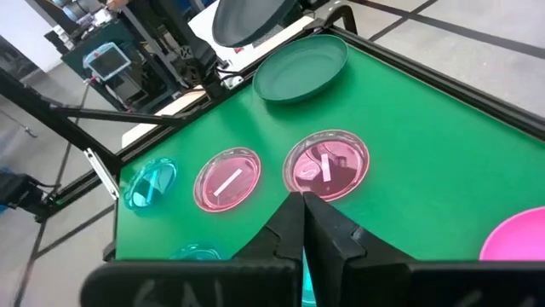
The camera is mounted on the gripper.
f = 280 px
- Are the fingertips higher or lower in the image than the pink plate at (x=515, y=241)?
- Higher
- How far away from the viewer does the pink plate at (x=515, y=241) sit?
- 12.2 inches
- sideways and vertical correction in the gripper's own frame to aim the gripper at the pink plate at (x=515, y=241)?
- Right 10.4 inches / down 5.7 inches
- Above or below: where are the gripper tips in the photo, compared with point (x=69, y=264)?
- Above
